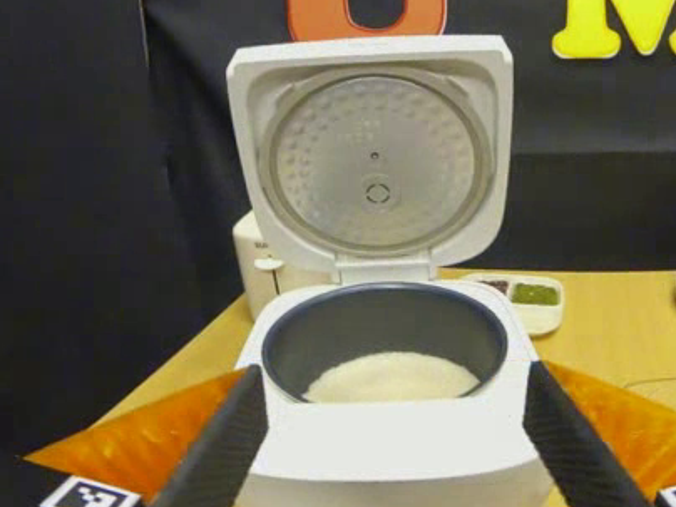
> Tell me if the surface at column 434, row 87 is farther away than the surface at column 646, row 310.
no
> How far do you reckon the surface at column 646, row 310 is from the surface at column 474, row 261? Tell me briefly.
Approximately 33.7 centimeters.
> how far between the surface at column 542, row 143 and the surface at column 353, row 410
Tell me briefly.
Looks like 65.8 centimeters.
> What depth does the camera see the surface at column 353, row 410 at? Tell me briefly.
29.8 centimeters.
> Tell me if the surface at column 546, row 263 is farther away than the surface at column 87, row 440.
yes
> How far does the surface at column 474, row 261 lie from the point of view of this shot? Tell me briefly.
90.3 centimeters from the camera.
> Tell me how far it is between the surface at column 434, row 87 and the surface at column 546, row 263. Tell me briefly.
Estimated: 58.9 centimeters.
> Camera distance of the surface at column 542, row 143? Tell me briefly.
Close to 78.8 centimeters.
